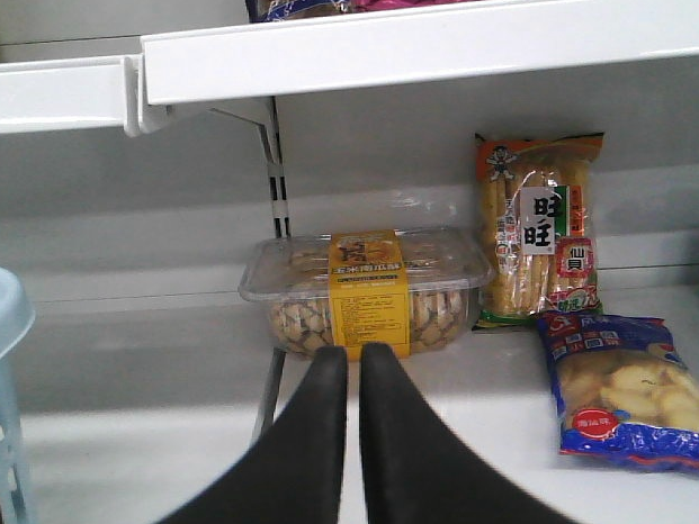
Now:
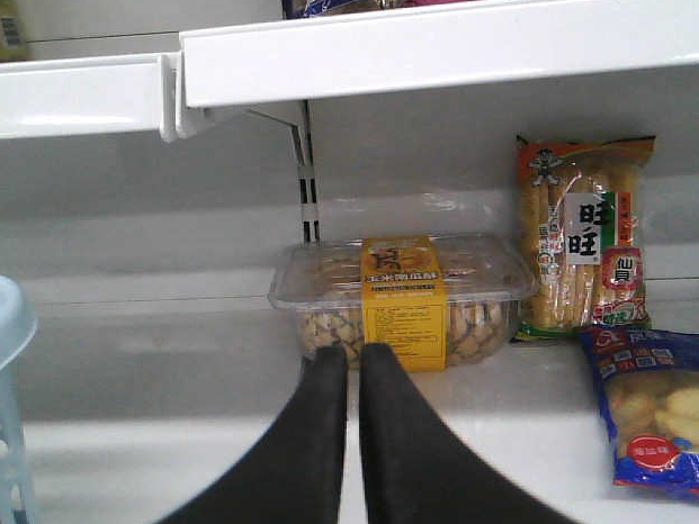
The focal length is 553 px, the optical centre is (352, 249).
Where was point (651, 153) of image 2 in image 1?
[600, 149]
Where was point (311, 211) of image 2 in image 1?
[281, 208]
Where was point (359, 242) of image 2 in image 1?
[328, 237]
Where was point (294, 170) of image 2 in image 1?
[263, 168]
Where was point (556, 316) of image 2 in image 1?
[514, 304]
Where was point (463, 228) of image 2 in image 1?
[427, 223]
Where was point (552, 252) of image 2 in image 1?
[509, 243]
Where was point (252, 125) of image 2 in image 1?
[222, 125]
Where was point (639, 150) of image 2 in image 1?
[589, 146]
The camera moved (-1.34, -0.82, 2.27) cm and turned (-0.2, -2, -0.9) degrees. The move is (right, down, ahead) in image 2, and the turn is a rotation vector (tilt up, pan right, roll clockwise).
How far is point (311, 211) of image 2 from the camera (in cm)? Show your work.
Match in image 1: (281, 208)
Lens distortion: small
Corrected for the turn = (281, 208) rotated by (0.2, 2, 0.9) degrees = (301, 205)
Disparity in x = 301 - 311 = -10 px
Pixels from centre = 301 - 352 = -51 px
Depth = (focal length * move right - pixels from centre * move ahead) / disparity = (553 * (-1.34) - (-51) * 2.27) / (-10) = (-741.02 - (-115.77)) / (-10) = -625.25 / (-10) = 62.5 cm
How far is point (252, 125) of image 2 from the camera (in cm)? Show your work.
Match in image 1: (222, 125)
Lens distortion: small
Corrected for the turn = (222, 125) rotated by (0.2, 2, 0.9) degrees = (244, 122)
Disparity in x = 244 - 252 = -8 px, too small to triangulate
Estimated depth: about 58.8 cm
